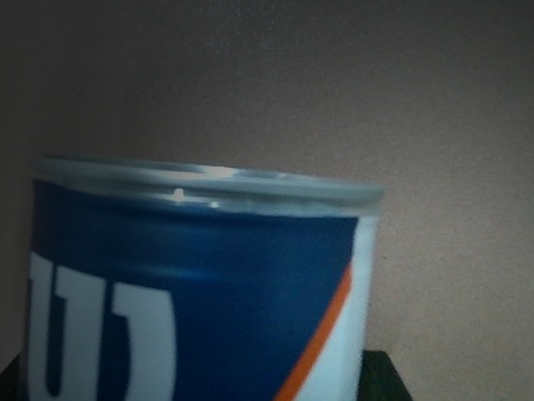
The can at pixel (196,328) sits 8.6 cm from the gripper's fingertips.
